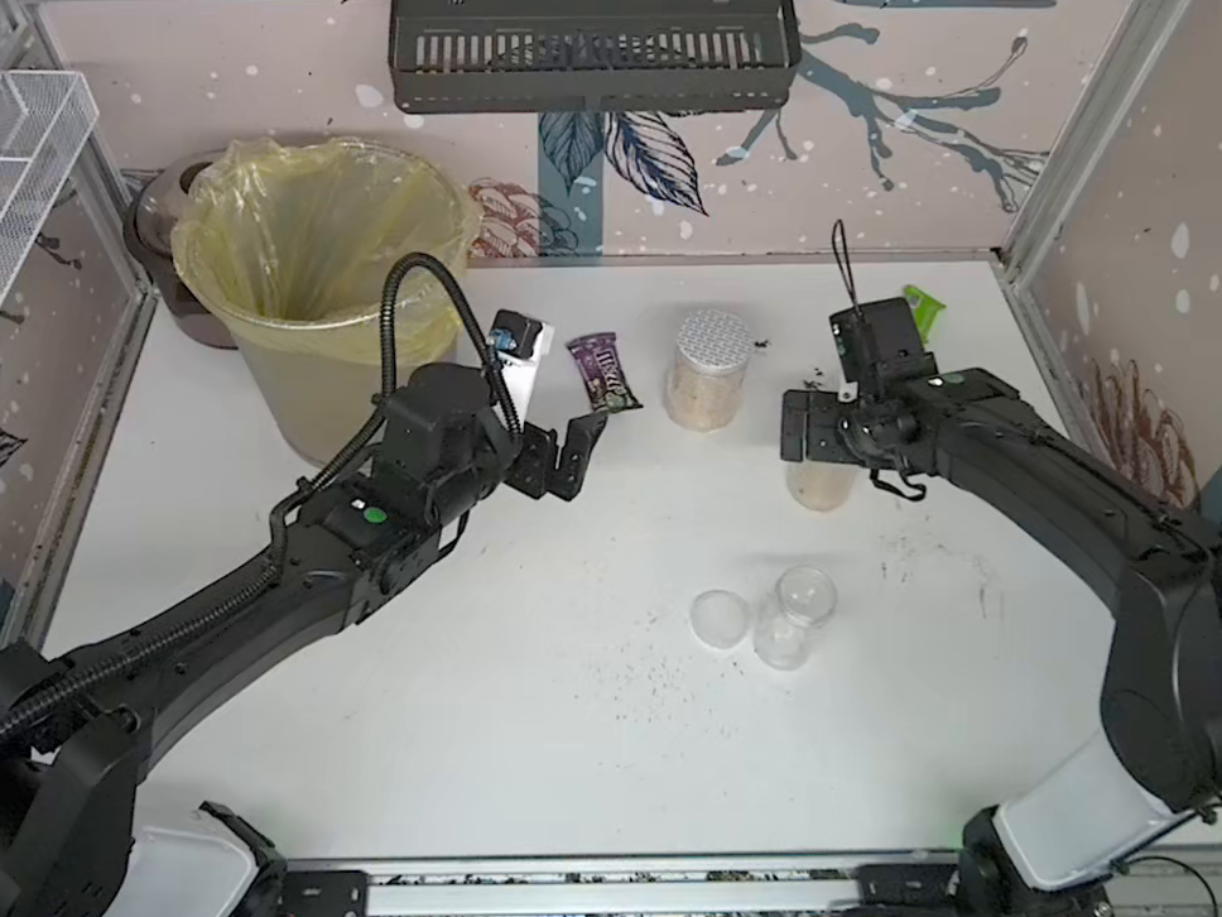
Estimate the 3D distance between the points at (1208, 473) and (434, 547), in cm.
78.4
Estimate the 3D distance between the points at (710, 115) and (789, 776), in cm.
73.5
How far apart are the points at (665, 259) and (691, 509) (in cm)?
39.8
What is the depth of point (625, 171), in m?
1.185
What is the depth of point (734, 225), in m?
1.236
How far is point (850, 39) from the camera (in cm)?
104.1
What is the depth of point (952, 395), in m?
0.656
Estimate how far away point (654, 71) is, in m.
1.067
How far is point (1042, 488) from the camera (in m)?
0.561
